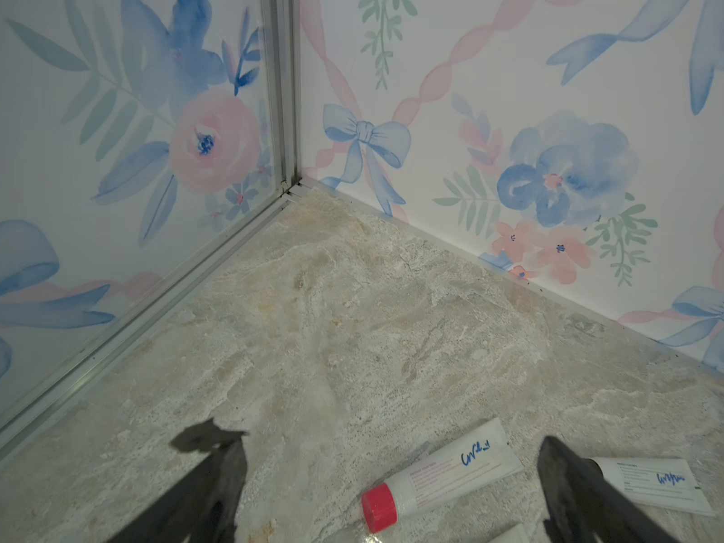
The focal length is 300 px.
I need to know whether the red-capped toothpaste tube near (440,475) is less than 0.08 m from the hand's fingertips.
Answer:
No
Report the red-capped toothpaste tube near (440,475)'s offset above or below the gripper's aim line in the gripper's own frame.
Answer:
0.173 m down
